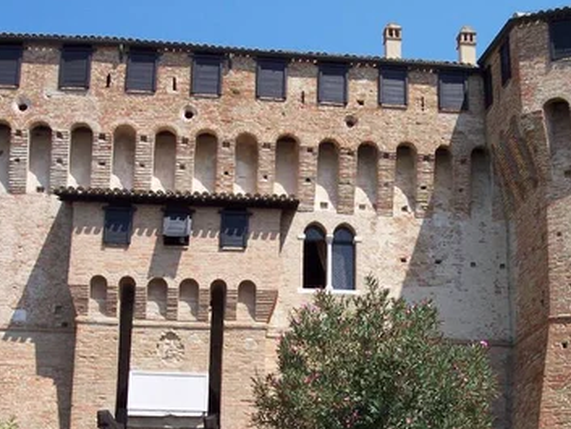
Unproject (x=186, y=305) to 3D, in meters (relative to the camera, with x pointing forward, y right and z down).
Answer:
(27.76, -2.29, 2.11)

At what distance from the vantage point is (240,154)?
98.9 feet

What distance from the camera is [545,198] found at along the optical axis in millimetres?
27242

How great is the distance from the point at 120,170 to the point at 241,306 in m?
4.92

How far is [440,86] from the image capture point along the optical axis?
3072cm

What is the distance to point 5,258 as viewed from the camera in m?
28.7

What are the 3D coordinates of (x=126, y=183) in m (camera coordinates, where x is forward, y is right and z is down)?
(29.70, -3.91, -0.75)

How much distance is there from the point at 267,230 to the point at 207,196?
1618 mm

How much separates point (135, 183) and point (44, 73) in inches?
142

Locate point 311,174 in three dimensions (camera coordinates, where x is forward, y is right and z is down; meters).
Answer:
(29.86, 0.65, -1.01)

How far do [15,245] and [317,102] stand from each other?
8230 millimetres

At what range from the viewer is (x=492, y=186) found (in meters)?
30.2

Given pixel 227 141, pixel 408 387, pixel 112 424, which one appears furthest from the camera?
pixel 227 141

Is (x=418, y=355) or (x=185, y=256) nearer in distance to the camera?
(x=418, y=355)

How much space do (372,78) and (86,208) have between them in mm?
8021

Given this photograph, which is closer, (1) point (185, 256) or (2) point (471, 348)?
(2) point (471, 348)

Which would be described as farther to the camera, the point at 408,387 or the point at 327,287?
the point at 327,287

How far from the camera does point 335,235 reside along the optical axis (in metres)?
29.7

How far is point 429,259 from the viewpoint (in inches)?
1160

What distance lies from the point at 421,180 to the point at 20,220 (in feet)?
32.5

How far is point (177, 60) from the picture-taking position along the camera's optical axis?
30219 millimetres

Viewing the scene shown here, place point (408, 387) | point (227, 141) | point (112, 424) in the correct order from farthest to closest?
point (227, 141) → point (112, 424) → point (408, 387)

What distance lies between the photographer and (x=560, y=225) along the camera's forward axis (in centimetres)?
2668
